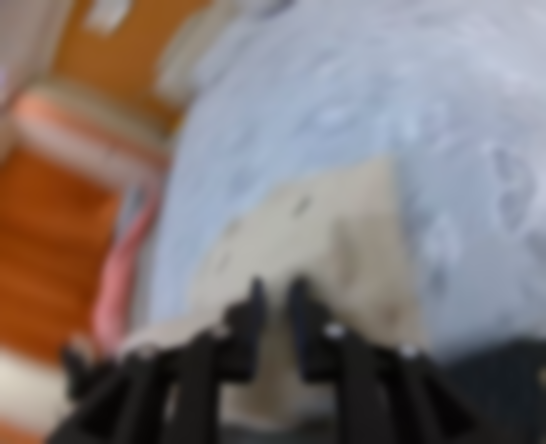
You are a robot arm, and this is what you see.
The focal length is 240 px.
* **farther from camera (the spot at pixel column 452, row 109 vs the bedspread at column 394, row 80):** The bedspread at column 394, row 80.
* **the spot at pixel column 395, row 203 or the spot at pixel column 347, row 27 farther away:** The spot at pixel column 347, row 27.
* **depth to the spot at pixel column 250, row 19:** 113.7 cm.
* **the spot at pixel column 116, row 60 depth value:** 151.6 cm.
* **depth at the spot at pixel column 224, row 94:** 109.2 cm.
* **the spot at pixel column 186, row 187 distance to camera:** 94.1 cm.
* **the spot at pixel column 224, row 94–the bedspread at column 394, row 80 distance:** 97.7 cm.
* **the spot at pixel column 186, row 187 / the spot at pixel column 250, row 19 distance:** 119.1 cm.
